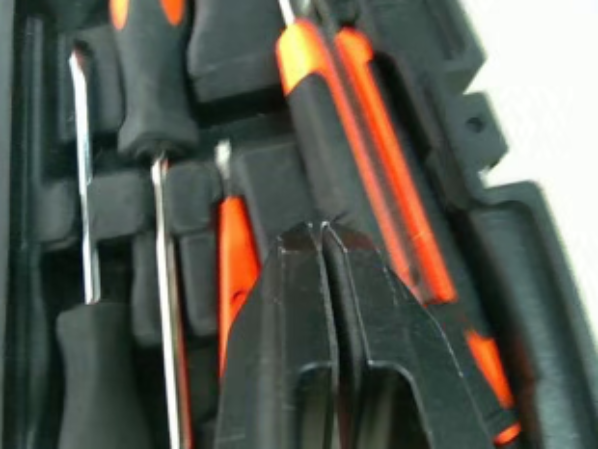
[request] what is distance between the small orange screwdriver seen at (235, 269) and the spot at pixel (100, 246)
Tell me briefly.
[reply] ~4.0 centimeters
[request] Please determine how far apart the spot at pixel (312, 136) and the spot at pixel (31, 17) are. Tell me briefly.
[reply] I'd say 11.0 centimeters.
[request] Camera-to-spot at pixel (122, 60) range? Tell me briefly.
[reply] Looks like 13.7 centimeters.
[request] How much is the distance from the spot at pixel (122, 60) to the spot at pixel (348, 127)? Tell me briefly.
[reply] The distance is about 7.6 centimeters.
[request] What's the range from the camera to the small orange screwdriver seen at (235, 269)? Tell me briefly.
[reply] About 11.5 centimeters from the camera.
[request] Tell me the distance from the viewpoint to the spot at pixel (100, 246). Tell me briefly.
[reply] The spot at pixel (100, 246) sits about 12.3 centimeters away.
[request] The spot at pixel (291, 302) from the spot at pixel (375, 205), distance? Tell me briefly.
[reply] My estimate is 5.2 centimeters.
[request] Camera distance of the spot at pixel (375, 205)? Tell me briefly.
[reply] The depth is 11.1 centimeters.
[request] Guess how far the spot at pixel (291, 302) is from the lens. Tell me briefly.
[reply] Depth: 6.5 centimeters.
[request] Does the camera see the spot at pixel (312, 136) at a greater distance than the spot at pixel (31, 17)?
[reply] No.
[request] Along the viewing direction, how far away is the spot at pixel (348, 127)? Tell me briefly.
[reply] Approximately 11.6 centimeters.
